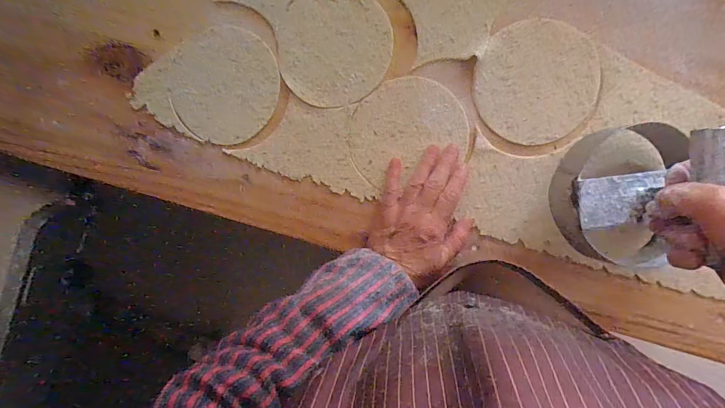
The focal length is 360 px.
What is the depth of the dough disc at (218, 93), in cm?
45.0
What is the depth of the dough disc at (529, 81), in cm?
40.7
